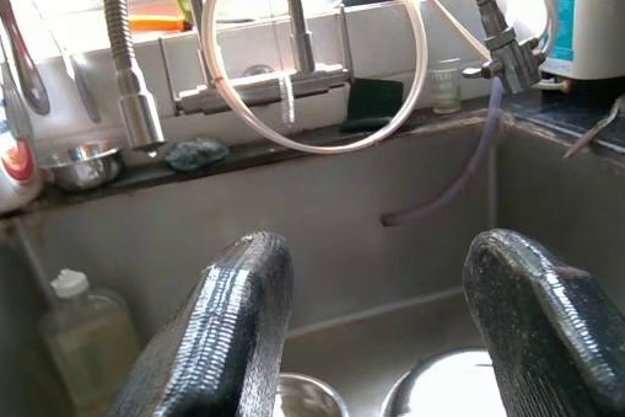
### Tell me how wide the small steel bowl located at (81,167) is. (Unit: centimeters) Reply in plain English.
The small steel bowl located at (81,167) measures 7.8 cm across.

